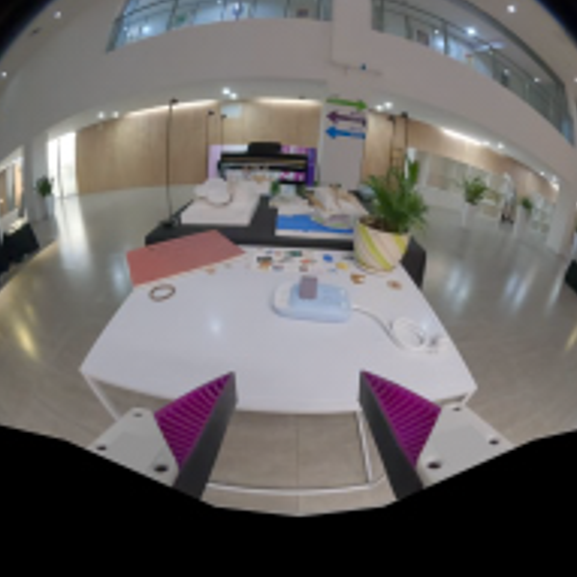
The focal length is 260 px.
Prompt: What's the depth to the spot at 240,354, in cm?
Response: 49.2 cm

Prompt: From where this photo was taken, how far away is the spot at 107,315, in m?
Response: 1.787 m

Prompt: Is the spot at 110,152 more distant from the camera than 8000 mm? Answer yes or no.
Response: no

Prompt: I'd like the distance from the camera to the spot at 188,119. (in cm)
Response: 450.5 cm

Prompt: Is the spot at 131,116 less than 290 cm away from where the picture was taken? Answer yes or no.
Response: no

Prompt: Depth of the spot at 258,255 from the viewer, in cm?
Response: 87.1 cm

